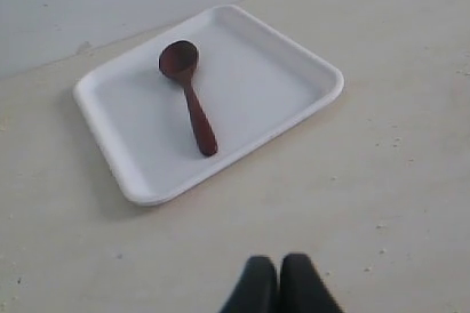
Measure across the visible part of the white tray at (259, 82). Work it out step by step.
Real size ≈ 20.0 cm
Edge pixels: (102, 151), (296, 43)
Size in pixels = √((296 − 102)² + (151 − 43)²) = 222 px
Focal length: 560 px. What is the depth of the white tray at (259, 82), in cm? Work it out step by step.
Distance from the camera = focal length × real size ÷ size in pixels = 560 × 20.0 ÷ 222 = 50.5 cm
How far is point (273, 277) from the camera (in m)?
0.10
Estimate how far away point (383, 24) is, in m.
0.53
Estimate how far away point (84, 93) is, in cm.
58.4
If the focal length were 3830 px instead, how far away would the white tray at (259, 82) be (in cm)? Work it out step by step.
Distance from the camera = focal length × real size ÷ size in pixels = 3830 × 20.0 ÷ 222 = 345.0 cm
